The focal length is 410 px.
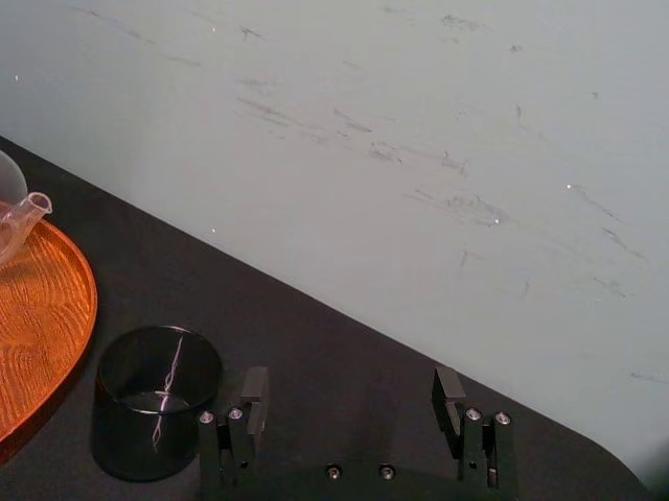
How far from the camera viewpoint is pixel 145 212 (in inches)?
18.68

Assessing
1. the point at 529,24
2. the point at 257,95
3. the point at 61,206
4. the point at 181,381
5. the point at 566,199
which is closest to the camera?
the point at 181,381

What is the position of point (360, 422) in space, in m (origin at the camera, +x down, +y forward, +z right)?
(0.128, 0.318, 0.018)

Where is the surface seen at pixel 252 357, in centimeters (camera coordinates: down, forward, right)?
(8.3, 33.7, -6.9)

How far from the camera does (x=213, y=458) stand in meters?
0.140

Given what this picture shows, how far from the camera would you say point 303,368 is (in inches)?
13.63

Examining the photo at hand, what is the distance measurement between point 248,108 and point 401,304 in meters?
0.244

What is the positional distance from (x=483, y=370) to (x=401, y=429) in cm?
13.5

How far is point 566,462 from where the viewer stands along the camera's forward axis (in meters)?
0.362

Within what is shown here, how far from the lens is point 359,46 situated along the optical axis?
0.341 m

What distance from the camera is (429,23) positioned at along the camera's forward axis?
1.049ft

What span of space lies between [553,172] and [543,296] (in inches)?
4.45

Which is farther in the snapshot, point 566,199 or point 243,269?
point 243,269

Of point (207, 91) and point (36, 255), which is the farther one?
point (207, 91)

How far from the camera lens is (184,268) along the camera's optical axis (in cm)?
40.9

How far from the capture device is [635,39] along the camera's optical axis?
0.286 metres

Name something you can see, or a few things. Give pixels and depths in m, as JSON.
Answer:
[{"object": "round orange-brown wooden tray", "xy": [43, 313], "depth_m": 0.295}]

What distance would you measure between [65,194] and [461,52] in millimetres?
426
